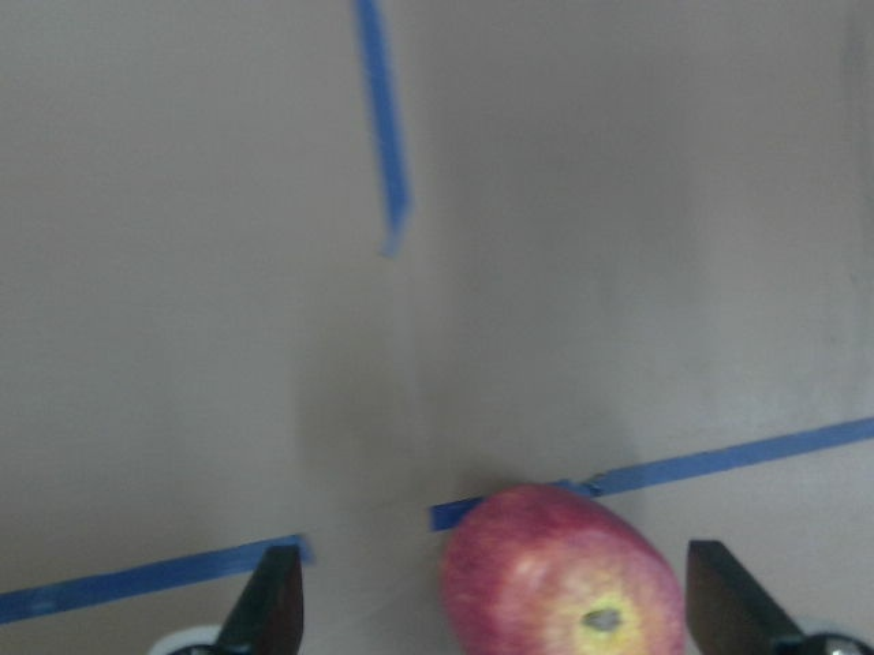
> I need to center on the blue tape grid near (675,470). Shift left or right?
right
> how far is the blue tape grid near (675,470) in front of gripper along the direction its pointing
10.9 centimetres
